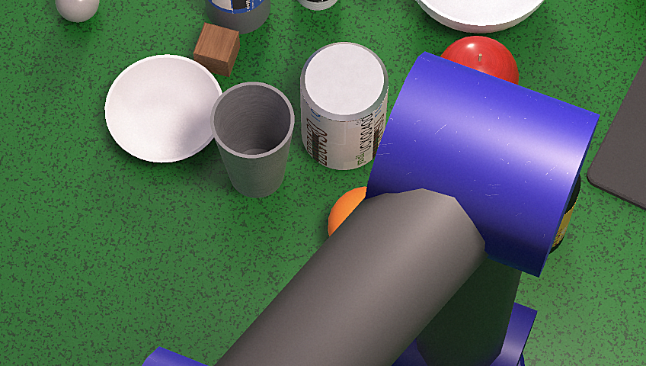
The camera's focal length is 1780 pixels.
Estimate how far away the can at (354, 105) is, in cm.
150.8
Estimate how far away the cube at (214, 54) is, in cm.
162.5
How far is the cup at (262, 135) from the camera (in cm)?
152.9
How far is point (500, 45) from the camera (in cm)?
155.9
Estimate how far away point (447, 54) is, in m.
1.557
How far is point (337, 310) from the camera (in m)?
0.902
